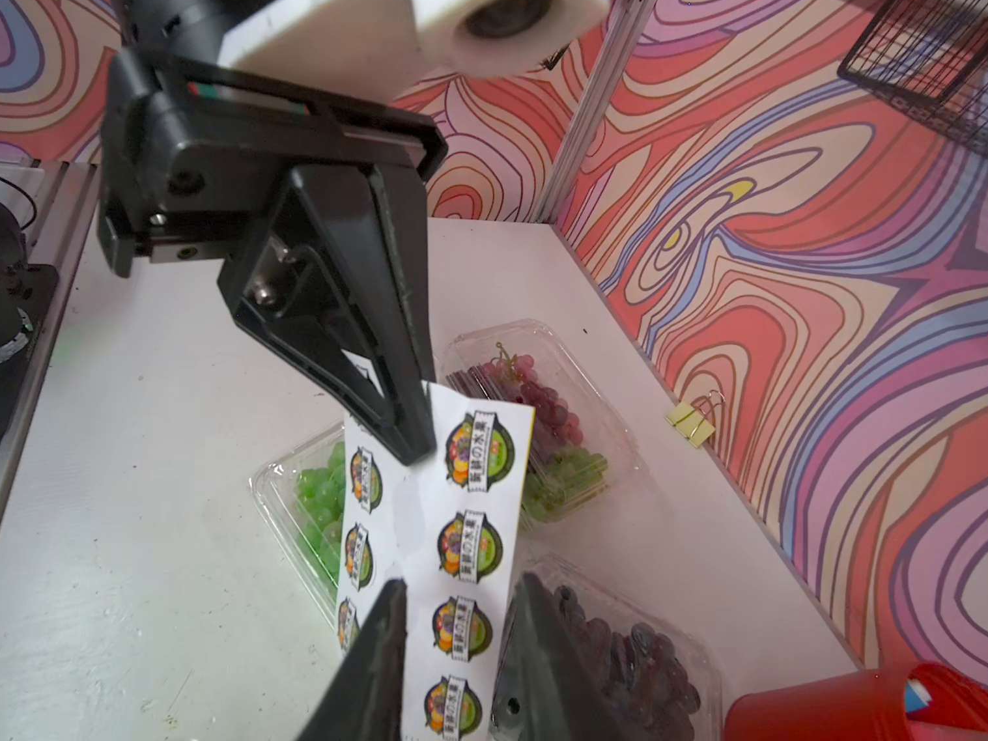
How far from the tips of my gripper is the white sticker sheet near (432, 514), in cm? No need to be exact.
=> 4 cm.
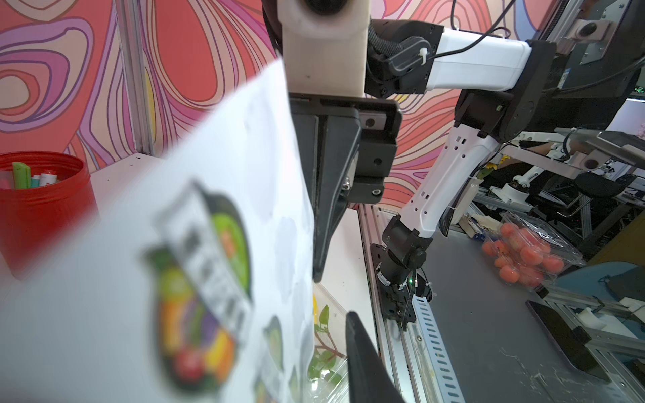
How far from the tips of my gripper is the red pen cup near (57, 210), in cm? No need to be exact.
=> 43 cm.
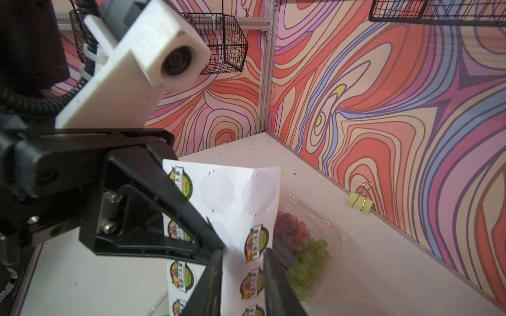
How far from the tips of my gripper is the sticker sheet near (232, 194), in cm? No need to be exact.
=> 3 cm.
